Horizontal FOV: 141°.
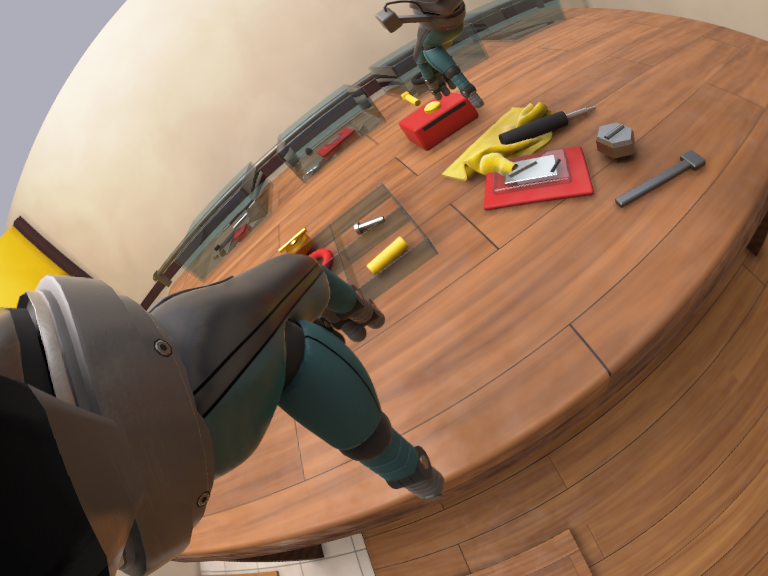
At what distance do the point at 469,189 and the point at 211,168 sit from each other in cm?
133.3

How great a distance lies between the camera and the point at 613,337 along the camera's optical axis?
0.22 m

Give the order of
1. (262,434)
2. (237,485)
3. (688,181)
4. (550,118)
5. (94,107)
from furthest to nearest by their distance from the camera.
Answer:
1. (94,107)
2. (550,118)
3. (237,485)
4. (688,181)
5. (262,434)

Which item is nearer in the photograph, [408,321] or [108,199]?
[408,321]

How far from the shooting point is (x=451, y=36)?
0.30 meters

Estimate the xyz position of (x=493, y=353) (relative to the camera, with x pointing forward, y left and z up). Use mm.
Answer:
(286, -106, -63)

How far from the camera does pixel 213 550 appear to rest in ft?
1.01

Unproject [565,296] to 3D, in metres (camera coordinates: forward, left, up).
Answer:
(0.272, -0.178, -0.008)

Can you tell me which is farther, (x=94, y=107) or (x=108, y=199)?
(x=108, y=199)

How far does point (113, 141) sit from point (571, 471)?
2.23m

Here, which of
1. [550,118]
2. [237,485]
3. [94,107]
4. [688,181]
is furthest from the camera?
[94,107]

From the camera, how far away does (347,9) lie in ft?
3.24

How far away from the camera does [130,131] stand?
99.6 cm

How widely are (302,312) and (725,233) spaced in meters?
0.40

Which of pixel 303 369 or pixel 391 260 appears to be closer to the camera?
pixel 303 369

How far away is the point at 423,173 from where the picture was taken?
537 mm

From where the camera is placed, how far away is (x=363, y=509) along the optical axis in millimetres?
258

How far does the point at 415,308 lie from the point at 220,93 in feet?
4.47

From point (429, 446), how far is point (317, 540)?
1.036ft

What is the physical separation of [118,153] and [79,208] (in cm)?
42.1

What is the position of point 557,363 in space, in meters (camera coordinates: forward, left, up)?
(0.243, -0.154, -0.067)

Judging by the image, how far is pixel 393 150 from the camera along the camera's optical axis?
0.67 meters

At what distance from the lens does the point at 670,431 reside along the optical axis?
556 millimetres
